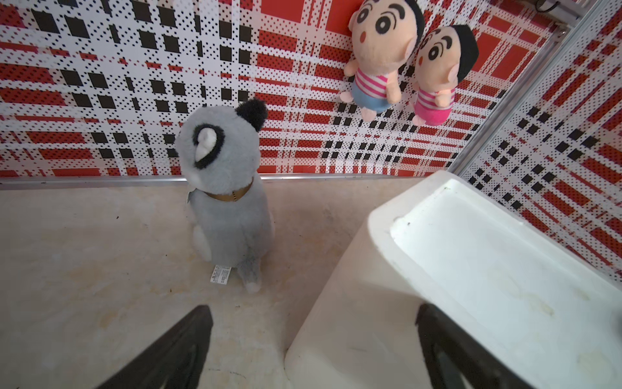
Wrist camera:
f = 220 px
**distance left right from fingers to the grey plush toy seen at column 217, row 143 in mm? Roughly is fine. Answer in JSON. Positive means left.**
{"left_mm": 109}

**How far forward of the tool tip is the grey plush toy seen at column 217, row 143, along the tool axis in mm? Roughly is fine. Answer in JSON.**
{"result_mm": 180}

